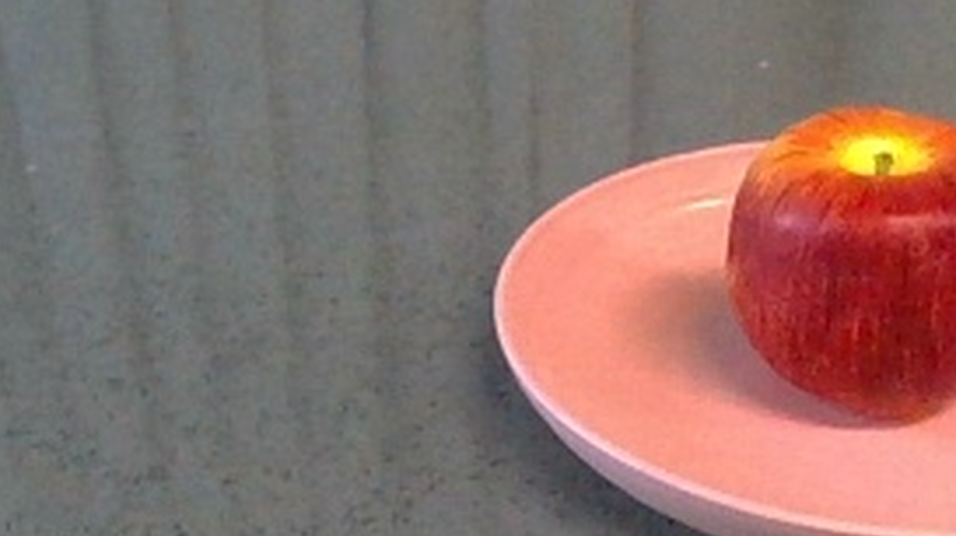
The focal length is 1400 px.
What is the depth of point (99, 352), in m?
0.370
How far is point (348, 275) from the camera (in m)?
0.411
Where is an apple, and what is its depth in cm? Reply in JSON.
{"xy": [880, 225], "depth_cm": 29.9}
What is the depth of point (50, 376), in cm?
35.8
